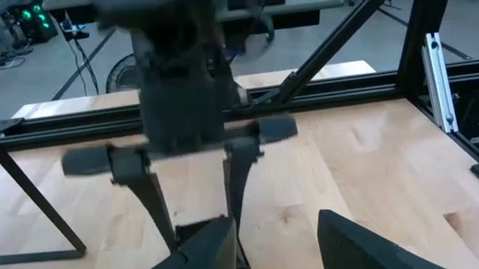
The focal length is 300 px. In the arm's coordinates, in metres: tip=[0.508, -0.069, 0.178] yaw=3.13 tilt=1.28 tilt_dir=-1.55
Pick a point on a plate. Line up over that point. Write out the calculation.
Plate: pixel (242, 262)
Where the gripper would land: below the picture
Error right in the picture: about -0.029 m
Error up in the picture: about 0.104 m
Picture right, in the arm's axes = (cos(yaw), sin(yaw)) = (cos(3.13), sin(3.13)) = (-1.000, 0.012)
Picture up, in the arm's axes = (-sin(yaw), cos(yaw)) = (-0.012, -1.000)
Move = error right * picture right + error up * picture up = -0.029 * (-1.000, 0.012) + 0.104 * (-0.012, -1.000) = (0.028, -0.104) m
Target = tip + move = (0.508, -0.069) + (0.028, -0.104) = (0.536, -0.173) m
Length of the move = sqrt(0.028^2 + (-0.104)^2) = 0.108 m
Lined up before the move (within 0.02 m)? 0.108 >= 0.02, so no
